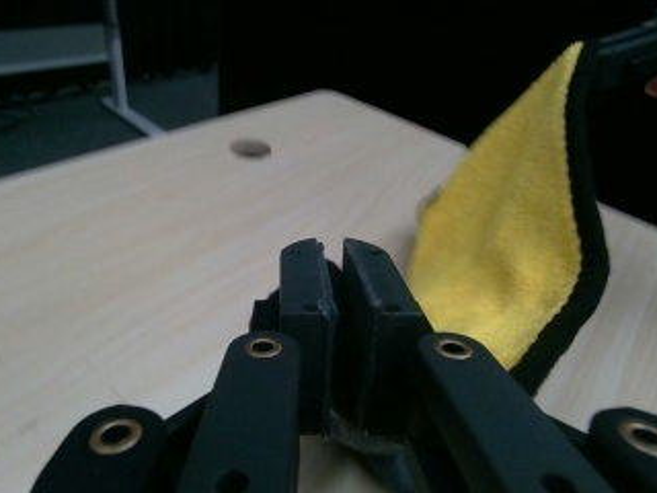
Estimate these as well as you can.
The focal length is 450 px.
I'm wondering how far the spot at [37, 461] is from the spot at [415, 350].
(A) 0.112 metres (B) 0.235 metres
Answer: (B) 0.235 metres
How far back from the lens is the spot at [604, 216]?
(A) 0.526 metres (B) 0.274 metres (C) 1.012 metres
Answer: (A) 0.526 metres
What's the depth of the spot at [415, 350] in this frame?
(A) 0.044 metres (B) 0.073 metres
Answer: (B) 0.073 metres
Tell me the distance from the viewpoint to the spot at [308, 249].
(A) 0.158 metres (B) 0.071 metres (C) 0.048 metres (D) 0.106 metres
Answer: (D) 0.106 metres
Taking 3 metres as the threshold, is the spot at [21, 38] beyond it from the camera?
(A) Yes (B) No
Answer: (B) No
